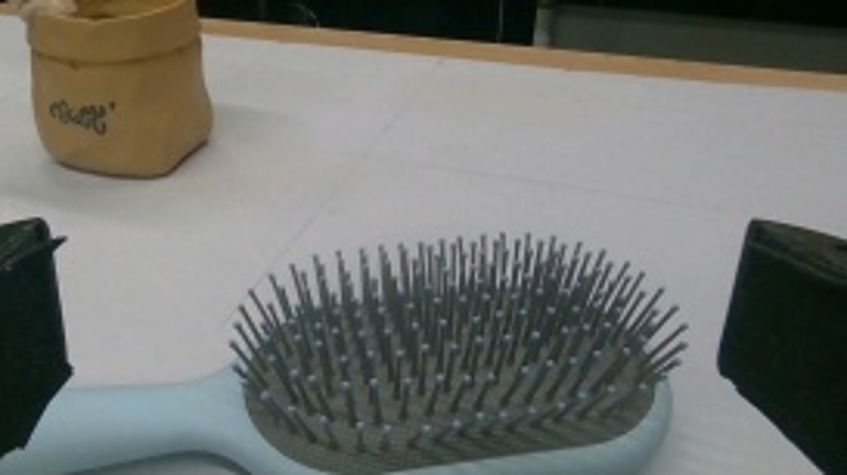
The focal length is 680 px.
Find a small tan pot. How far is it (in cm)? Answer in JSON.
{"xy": [122, 104], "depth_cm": 30.1}
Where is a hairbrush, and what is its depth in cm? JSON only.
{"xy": [345, 420], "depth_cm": 16.6}
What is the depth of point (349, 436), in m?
0.17
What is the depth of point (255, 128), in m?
0.37
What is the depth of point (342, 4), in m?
1.88
